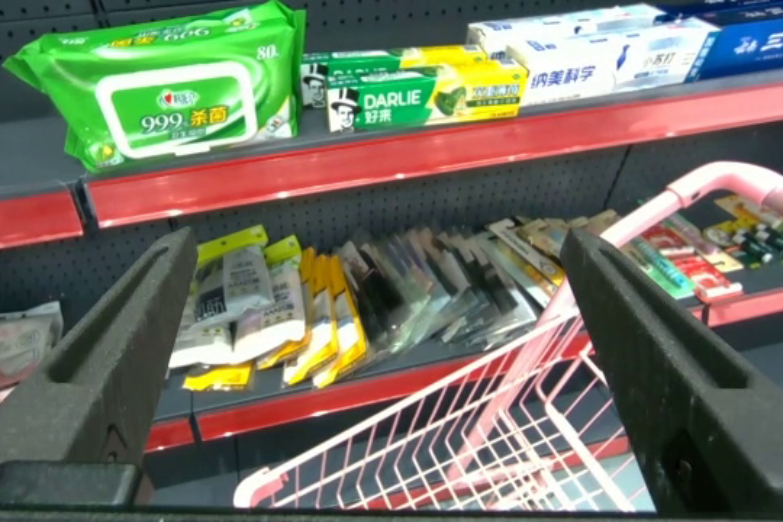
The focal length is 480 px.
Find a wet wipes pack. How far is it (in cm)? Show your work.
Position in the image: (173, 87)
Edges: (55, 105), (298, 68)
Size in the image = √((298 - 55)² + (105 - 68)²) = 246 px
Real size ≈ 18.7 cm
Depth = focal length × real size / size in the image = 480 × 18.7 / 246 = 36.5 cm
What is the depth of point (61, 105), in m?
0.352
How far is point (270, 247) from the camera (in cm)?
83.1
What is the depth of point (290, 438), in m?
0.979
